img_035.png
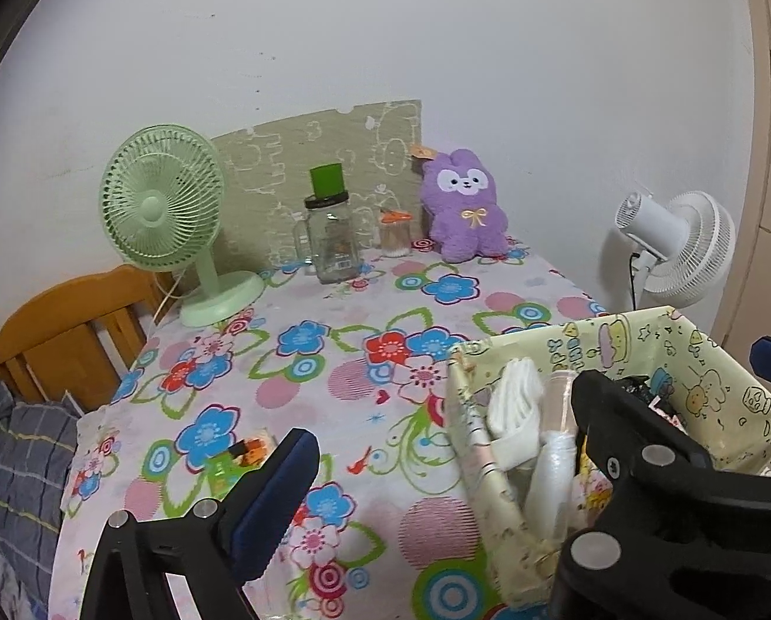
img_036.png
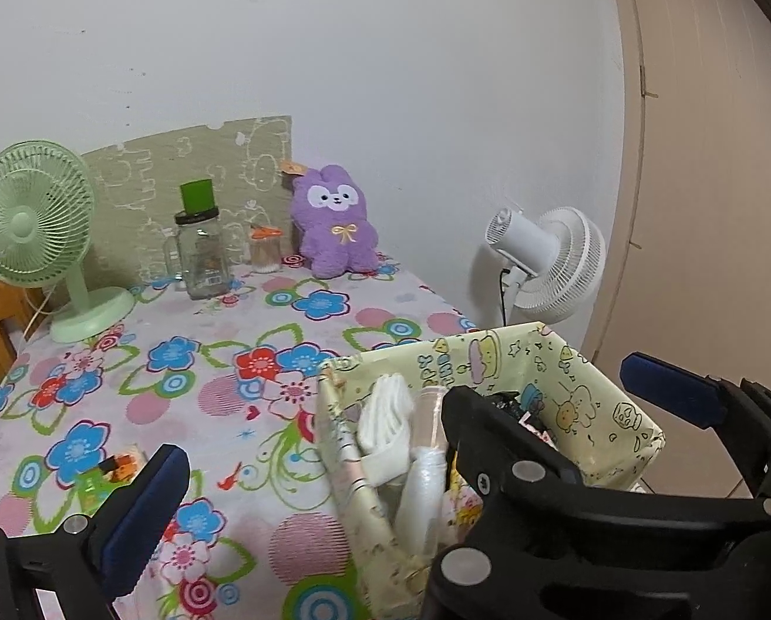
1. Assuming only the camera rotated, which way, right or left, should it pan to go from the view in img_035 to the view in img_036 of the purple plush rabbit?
Right.
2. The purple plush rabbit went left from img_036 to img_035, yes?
No.
